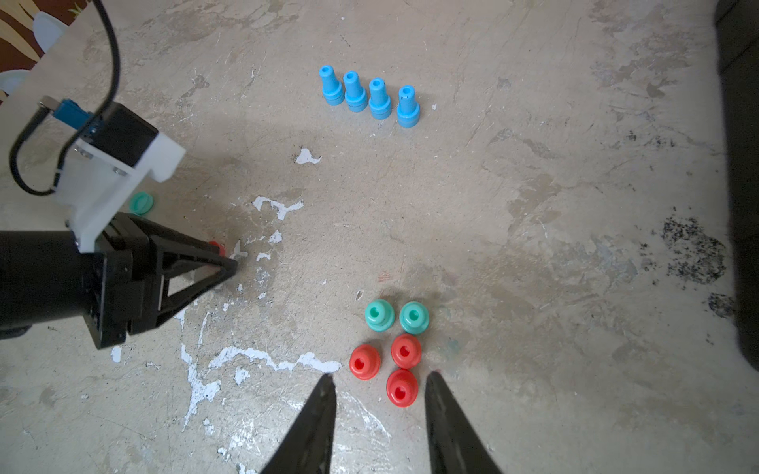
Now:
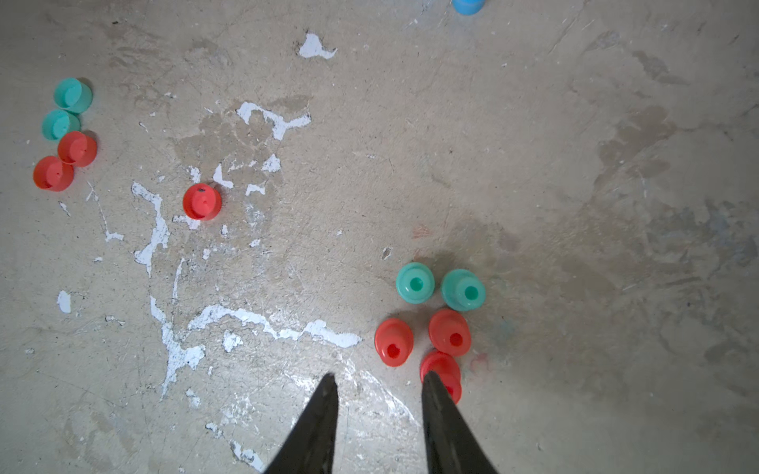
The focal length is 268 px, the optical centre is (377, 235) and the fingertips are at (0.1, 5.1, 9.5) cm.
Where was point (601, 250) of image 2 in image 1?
[519, 279]
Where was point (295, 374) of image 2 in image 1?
[290, 399]
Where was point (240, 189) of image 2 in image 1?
[253, 256]
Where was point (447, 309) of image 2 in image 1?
[405, 334]
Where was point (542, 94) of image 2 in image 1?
[464, 173]
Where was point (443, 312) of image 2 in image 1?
[402, 337]
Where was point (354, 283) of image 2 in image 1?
[335, 320]
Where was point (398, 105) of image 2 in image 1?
[364, 189]
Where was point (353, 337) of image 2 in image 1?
[335, 364]
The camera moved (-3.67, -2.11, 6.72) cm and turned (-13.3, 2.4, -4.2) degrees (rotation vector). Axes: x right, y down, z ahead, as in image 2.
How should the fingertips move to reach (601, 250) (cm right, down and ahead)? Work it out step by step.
Match in image 1: (519, 279)
Lens distortion: small
With the camera's turn undone = (519, 279) rotated by (13.3, -2.4, 4.2) degrees = (502, 226)
Parallax in x = 502 − 601 = -99 px
Pixels from centre = 502 − 377 = 125 px
Depth = (focal length × move right − pixels from centre × move ahead) ÷ parallax = (268 × (-3.67) − 125 × 6.72) ÷ (-99) = (-983.56 − 840) ÷ (-99) = -1823.56 ÷ (-99) = 18.4 cm
Right of the camera = (x − centre x) × depth ÷ focal length = (601 − 377) × 18.4 ÷ 268 = 15.4 cm
Down from the camera = (y − centre y) × depth ÷ focal length = (250 − 235) × 18.4 ÷ 268 = 1.0 cm
From the fingertips = (right, down, depth) − fingertips = (15.4, 1.0, 18.4) − (0.1, 5.1, 9.5) = (15.3, -4.1, 8.9) cm
Is that point where the fingertips would close? no
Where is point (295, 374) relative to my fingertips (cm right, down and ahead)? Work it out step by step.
Match in image 1: (290, 399)
Lens distortion: small
With the camera's turn undone = (290, 399) rotated by (13.3, -2.4, 4.2) degrees = (278, 318)
Parallax in y = 318 − 374 = -56 px
Pixels from centre = 318 − 235 = 83 px
Depth = (focal length × move down − pixels from centre × move ahead) ÷ parallax = (268 × (-2.11) − 83 × 6.72) ÷ (-56) = (-565.48 − 557.76) ÷ (-56) = -1123.24 ÷ (-56) = 20.1 cm
Right of the camera ≈ -6.2 cm
Down from the camera ≈ 9.7 cm
From the fingertips = (right, down, depth) − fingertips = (-6.2, 9.7, 20.1) − (0.1, 5.1, 9.5) = (-6.3, 4.6, 10.6) cm
Is that point where the fingertips would close? no
